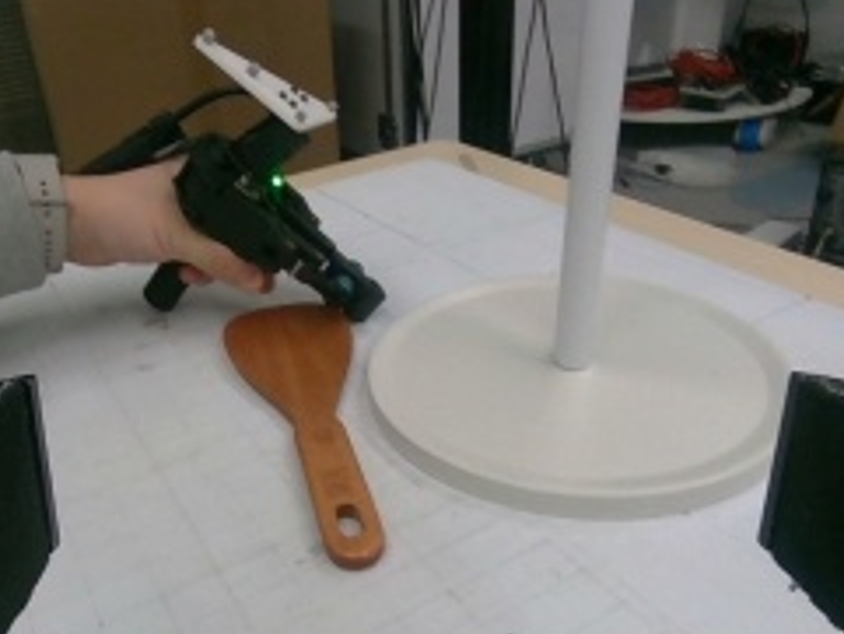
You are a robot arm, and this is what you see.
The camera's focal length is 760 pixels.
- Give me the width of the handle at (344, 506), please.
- I'd estimate 2.4 cm.
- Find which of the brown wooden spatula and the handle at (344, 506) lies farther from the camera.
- The farther one is the brown wooden spatula.
